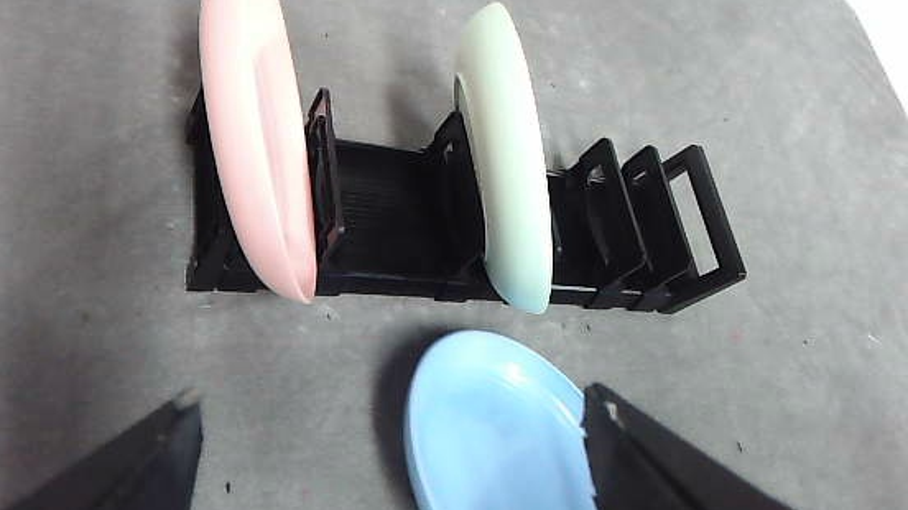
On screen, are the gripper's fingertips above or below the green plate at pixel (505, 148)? below
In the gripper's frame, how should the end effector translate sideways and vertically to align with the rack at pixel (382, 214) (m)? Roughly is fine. left 0.01 m, down 0.10 m
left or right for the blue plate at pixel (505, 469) right
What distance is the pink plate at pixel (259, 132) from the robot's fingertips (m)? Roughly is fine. roughly 0.22 m
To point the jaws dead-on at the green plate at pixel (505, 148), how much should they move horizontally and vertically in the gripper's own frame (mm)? right 57 mm, down 25 mm
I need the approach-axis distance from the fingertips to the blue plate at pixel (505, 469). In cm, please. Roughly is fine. roughly 30 cm
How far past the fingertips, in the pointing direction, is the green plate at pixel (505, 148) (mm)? roughly 275 mm
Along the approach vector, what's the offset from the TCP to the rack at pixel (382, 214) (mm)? roughly 396 mm
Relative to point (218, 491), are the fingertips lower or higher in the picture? higher
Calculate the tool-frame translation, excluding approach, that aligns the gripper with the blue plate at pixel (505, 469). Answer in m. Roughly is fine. right 0.07 m, down 0.25 m
